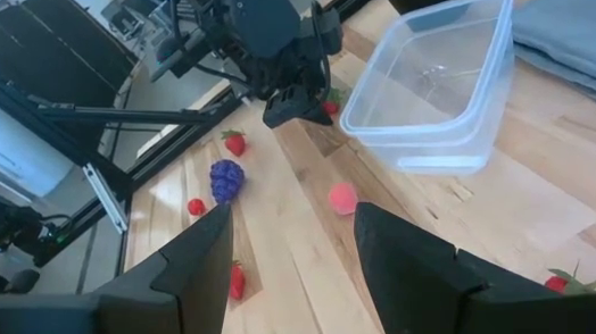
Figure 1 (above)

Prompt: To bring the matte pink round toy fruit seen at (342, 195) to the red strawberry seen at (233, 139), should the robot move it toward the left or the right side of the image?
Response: left

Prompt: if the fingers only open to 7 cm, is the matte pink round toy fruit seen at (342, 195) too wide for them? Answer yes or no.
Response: no

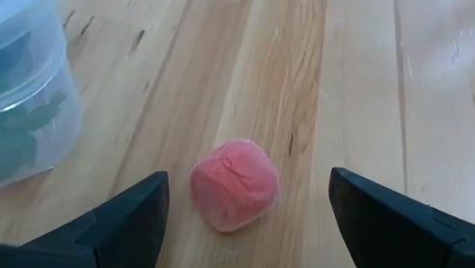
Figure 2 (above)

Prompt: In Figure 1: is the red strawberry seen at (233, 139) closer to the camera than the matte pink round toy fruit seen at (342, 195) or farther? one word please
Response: farther

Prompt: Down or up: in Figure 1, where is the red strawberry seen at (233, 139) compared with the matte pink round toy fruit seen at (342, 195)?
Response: up

